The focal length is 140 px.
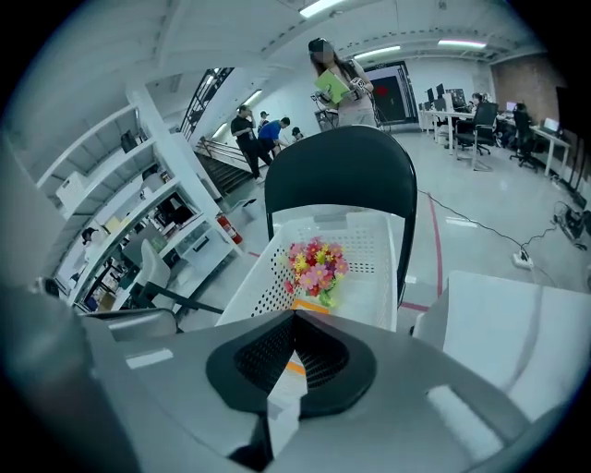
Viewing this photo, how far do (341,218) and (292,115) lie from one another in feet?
14.90

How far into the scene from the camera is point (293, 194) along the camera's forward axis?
0.41 meters

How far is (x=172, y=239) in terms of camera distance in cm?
100.9

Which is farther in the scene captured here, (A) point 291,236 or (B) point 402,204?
(A) point 291,236

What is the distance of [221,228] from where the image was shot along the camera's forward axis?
129.5 cm

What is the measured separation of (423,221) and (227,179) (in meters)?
4.34

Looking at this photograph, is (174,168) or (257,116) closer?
(174,168)

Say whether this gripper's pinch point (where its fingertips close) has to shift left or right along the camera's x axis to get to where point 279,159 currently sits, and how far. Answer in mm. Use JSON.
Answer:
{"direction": "left", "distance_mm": 43}

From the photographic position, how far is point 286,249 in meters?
0.37

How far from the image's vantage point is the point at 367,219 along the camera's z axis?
27.2 centimetres

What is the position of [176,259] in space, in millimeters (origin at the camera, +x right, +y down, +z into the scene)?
(-1573, 239, 1513)

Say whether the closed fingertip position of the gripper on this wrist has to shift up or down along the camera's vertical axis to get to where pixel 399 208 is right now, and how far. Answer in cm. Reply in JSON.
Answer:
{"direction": "up", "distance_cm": 11.7}

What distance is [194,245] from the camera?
107.4 centimetres

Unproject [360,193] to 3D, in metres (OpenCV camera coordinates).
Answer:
(0.143, -0.105, 0.284)

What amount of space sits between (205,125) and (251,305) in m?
6.35

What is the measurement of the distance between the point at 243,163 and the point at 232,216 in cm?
303.5

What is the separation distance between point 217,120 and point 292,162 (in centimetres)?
586.4

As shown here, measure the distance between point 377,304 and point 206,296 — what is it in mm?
1525

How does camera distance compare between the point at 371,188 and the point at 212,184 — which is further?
the point at 212,184

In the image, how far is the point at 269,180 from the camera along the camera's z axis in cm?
43.5

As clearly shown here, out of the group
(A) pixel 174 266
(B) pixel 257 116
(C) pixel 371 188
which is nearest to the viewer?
(C) pixel 371 188

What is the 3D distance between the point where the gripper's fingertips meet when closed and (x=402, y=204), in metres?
0.27

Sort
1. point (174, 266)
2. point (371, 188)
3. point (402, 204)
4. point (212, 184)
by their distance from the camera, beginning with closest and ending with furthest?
point (402, 204) → point (371, 188) → point (174, 266) → point (212, 184)

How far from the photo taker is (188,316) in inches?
44.22

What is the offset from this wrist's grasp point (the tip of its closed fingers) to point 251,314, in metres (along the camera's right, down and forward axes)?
(-0.085, 0.100, 0.159)

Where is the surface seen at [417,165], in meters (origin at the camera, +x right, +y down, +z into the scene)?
(1.779, -1.098, 1.502)

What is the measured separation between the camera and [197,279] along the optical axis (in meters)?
1.22
